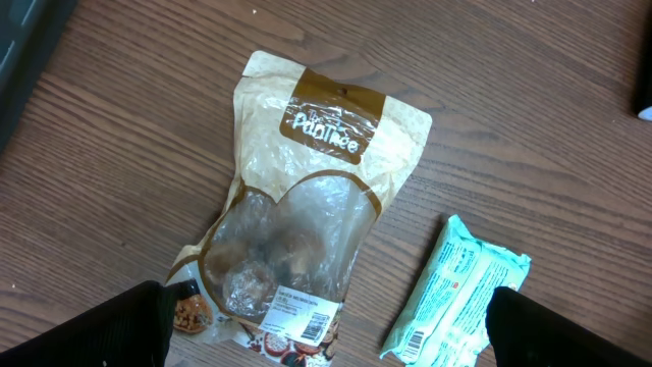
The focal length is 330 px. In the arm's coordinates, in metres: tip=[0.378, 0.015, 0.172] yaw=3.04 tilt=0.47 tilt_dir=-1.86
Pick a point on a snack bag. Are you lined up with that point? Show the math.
Snack bag: pixel (307, 194)
Where the gripper would land: (307, 231)
Gap right in the picture: about 0.000 m
Gap up in the picture: about 0.027 m
Picture right, in the arm's axes = (cos(yaw), sin(yaw)) = (cos(3.04), sin(3.04)) = (-0.995, 0.101)
Picture up, in the arm's axes = (-sin(yaw), cos(yaw)) = (-0.101, -0.995)
Move = gap right * picture right + gap up * picture up = 0.000 * (-0.995, 0.101) + 0.027 * (-0.101, -0.995) = (-0.003, -0.027) m
Goal = tip + move = (0.378, 0.015) + (-0.003, -0.027) = (0.375, -0.012) m
Length of the move = sqrt((-0.003)^2 + (-0.027)^2) = 0.027 m
Lined up (within 0.02 m)? 0.027 >= 0.02, so no
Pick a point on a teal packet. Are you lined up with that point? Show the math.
Teal packet: pixel (458, 297)
Where the gripper would land: (307, 231)
Gap right in the picture: about 0.120 m
Gap up in the picture: about -0.053 m
Picture right, in the arm's axes = (cos(yaw), sin(yaw)) = (cos(3.04), sin(3.04)) = (-0.995, 0.101)
Picture up, in the arm's axes = (-sin(yaw), cos(yaw)) = (-0.101, -0.995)
Move = gap right * picture right + gap up * picture up = 0.120 * (-0.995, 0.101) + (-0.053) * (-0.101, -0.995) = (-0.114, 0.065) m
Goal = tip + move = (0.378, 0.015) + (-0.114, 0.065) = (0.264, 0.080) m
Length of the move = sqrt((-0.114)^2 + 0.065^2) = 0.131 m
Lined up (within 0.02 m)? 0.131 >= 0.02, so no
